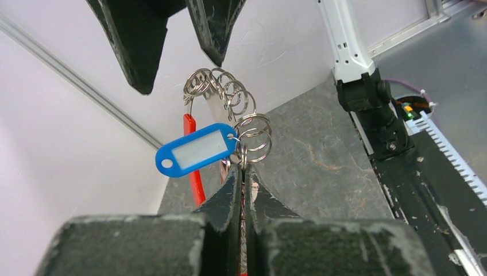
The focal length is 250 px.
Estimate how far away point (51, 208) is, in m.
0.646
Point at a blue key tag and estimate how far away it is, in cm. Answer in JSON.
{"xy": [207, 145], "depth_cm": 14.2}
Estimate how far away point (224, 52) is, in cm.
12.5
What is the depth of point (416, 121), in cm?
50.2
